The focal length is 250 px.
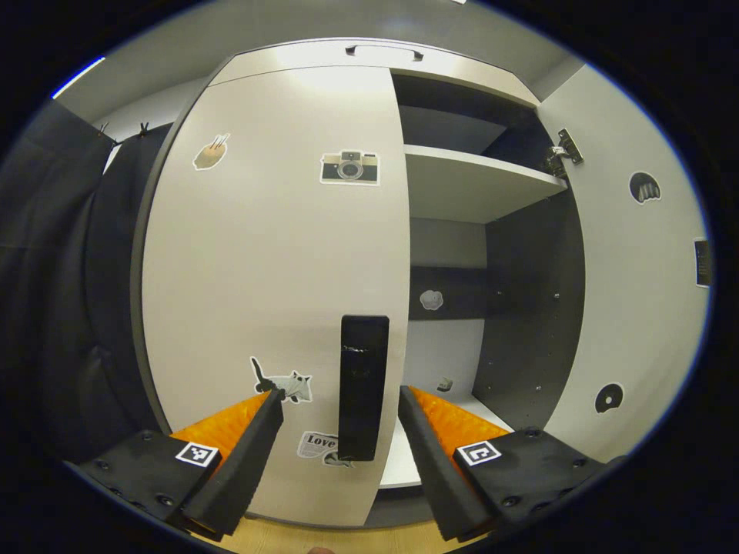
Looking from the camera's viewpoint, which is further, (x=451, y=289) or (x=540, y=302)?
(x=451, y=289)

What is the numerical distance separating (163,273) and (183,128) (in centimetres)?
21.7

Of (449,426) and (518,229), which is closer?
(449,426)

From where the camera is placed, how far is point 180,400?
0.570ft

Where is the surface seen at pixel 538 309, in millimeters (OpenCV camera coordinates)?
(260, 54, 309)

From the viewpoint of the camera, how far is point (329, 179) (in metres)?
0.190

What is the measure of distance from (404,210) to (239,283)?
151 mm

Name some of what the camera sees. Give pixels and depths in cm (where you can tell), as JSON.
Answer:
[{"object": "pale shelf", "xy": [473, 181], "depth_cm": 28.7}, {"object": "black vertical handle", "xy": [362, 398]}, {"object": "hinge", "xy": [563, 150]}]

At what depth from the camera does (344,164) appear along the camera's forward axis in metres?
0.191

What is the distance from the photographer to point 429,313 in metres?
0.473

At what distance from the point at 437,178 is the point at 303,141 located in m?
0.184

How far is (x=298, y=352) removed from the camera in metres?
0.182

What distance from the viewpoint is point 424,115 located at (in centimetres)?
33.5

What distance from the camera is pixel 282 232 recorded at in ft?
0.611

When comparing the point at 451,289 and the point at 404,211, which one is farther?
the point at 451,289

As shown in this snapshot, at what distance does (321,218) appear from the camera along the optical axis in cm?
18.8

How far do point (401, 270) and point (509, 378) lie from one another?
0.353m

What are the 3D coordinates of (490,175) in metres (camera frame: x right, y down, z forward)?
(0.157, -0.144, 0.260)
